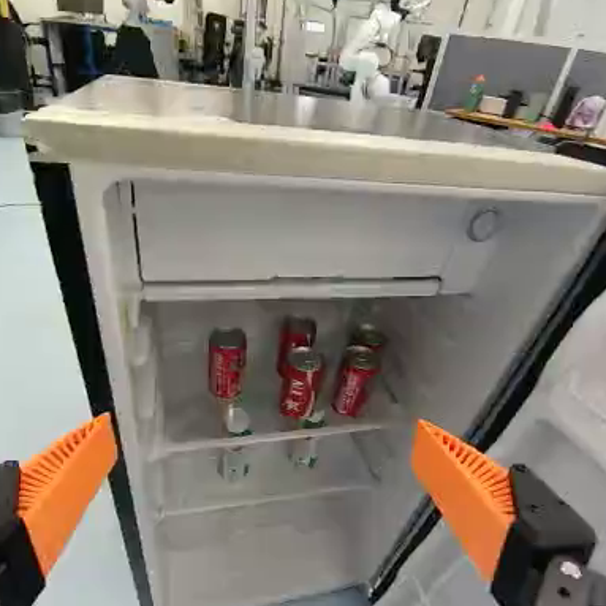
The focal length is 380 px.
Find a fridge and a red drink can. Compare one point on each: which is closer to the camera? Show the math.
Fridge: at (564, 304), depth ≈ 36.4 cm
Red drink can: at (227, 344), depth ≈ 54.6 cm
Compare the depths: 36.4 < 54.6
Closer: fridge
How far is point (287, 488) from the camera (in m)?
0.697
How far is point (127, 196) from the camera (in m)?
0.300
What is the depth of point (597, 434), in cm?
30.2
